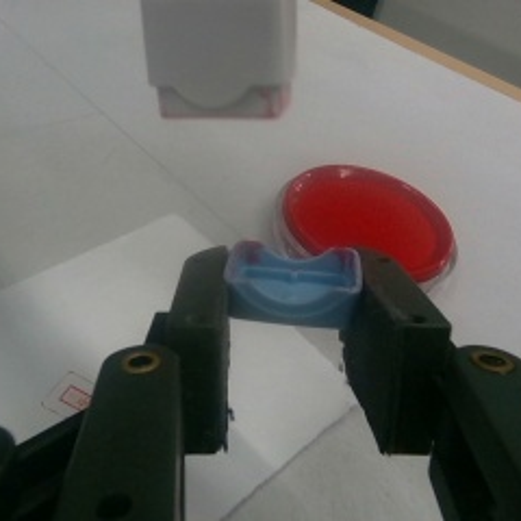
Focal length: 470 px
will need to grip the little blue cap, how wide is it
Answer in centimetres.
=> about 1.1 cm
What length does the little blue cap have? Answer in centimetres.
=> about 2.3 cm
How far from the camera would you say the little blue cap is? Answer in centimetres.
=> about 8.1 cm
